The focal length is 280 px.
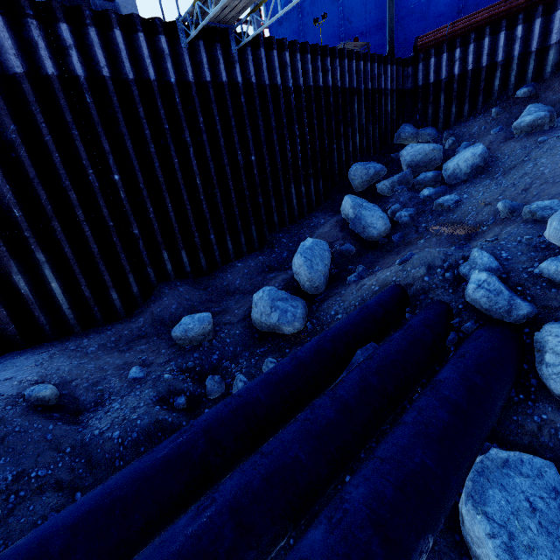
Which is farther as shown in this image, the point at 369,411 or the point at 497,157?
the point at 497,157

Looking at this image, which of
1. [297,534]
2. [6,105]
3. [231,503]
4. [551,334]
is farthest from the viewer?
[6,105]

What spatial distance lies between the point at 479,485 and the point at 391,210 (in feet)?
25.8

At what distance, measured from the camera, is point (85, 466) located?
4074 millimetres

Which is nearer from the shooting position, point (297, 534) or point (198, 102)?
point (297, 534)

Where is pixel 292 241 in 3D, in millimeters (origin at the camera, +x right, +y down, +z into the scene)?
(435, -1304, 9594)

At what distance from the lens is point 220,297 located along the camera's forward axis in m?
7.85

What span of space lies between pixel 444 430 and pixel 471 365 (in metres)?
1.01

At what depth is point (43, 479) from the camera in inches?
152

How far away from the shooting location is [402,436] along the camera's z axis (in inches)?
102

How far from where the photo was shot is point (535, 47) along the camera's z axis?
9.92 m

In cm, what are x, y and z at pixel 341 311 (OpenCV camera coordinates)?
(134, 68, 610)

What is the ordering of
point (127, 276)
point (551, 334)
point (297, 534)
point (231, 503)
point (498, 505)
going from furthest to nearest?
point (127, 276), point (551, 334), point (297, 534), point (498, 505), point (231, 503)

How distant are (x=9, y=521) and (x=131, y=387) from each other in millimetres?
2095

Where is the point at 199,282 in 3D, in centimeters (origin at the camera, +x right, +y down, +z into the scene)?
(-236, 6, 824)

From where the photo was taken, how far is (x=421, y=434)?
2541mm

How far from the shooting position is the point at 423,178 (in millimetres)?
9688

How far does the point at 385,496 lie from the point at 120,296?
23.6 ft

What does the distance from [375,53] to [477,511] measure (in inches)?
577

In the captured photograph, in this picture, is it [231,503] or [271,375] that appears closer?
[231,503]

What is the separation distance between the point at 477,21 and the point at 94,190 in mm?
15033

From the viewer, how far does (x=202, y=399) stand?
16.8 feet

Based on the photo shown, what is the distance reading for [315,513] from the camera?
10.4 ft
